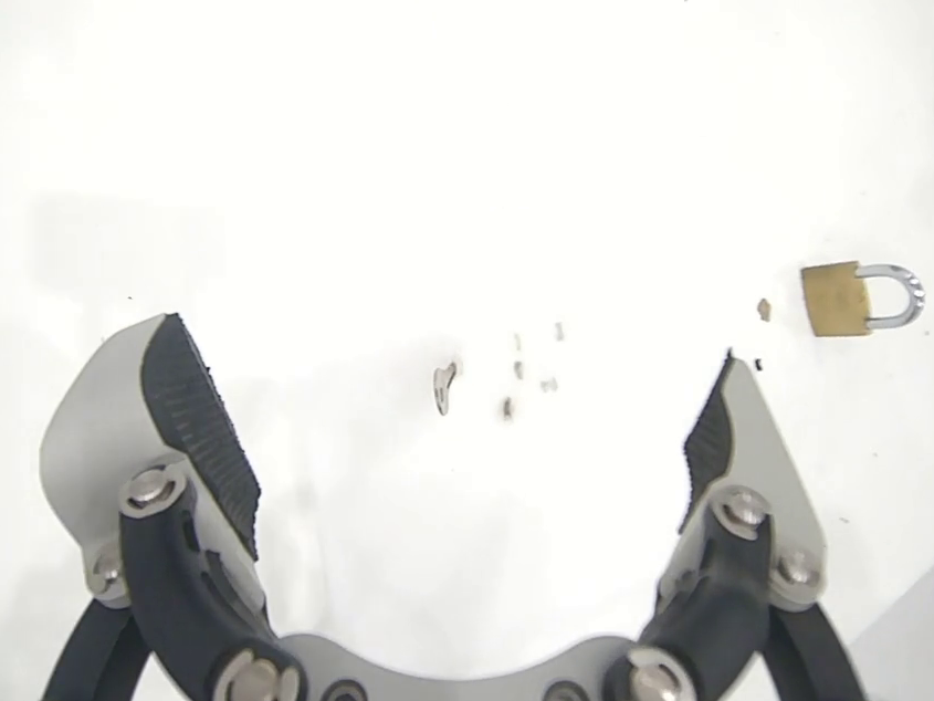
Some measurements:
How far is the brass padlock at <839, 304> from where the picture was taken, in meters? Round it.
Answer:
roughly 0.31 m
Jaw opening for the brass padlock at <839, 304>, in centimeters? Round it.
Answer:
roughly 4 cm
